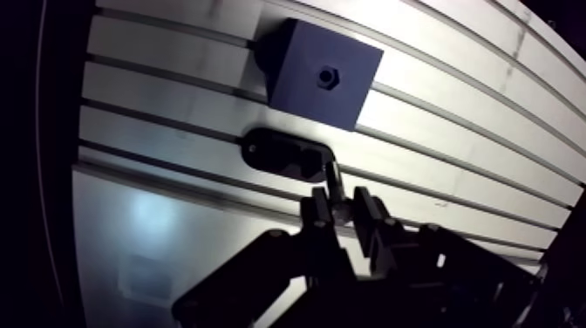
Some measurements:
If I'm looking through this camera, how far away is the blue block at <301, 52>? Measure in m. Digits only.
0.246
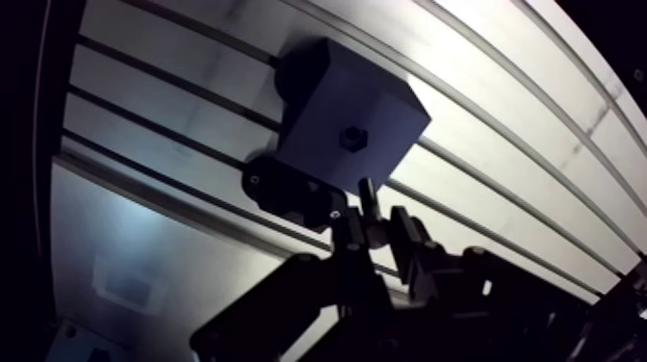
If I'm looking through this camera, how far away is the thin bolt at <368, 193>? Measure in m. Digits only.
0.194
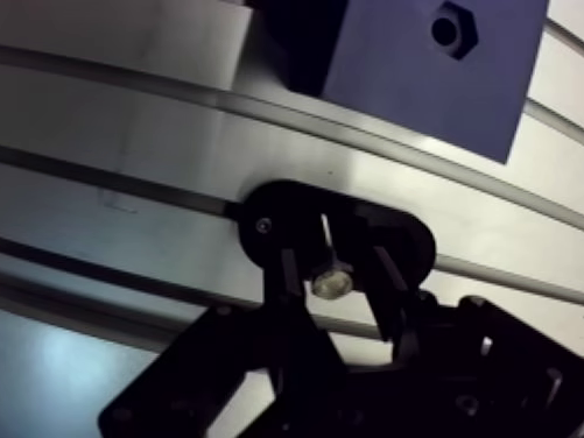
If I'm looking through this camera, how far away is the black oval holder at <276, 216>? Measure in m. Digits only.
0.209
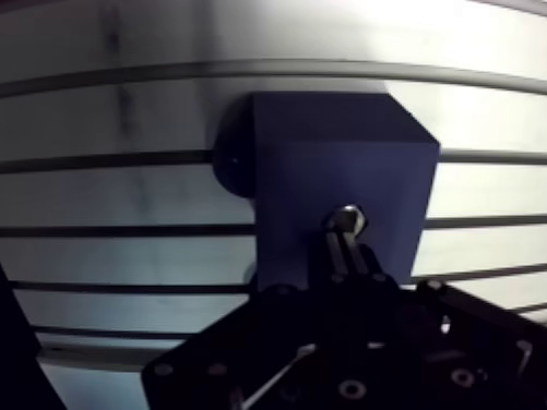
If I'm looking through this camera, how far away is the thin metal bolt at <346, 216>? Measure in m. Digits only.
0.174
